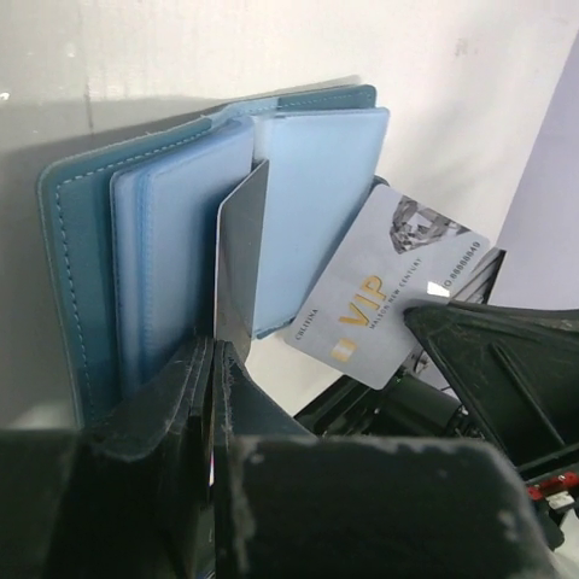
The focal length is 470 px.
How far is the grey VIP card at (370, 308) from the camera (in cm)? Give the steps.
Physical size ~ 8.4 cm
Opposite edges: (332, 367), (434, 212)
Size in pixels = sqrt((434 - 332)**2 + (367 - 212)**2) = 186 px
Depth = focal length * physical size / size in pixels = 470 * 8.4 / 186 = 21.2 cm
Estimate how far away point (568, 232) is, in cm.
53.1
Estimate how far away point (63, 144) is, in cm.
11.4
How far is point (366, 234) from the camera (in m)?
0.20
